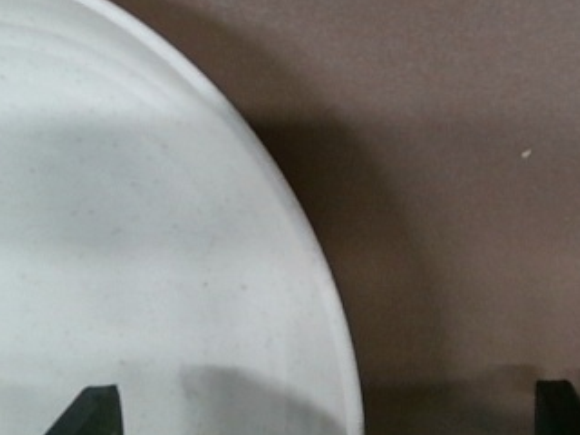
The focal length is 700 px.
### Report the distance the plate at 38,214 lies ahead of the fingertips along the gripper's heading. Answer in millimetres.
13 mm

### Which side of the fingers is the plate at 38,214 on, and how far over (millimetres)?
left 72 mm

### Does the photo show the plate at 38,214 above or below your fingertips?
above

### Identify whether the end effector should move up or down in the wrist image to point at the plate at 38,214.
up

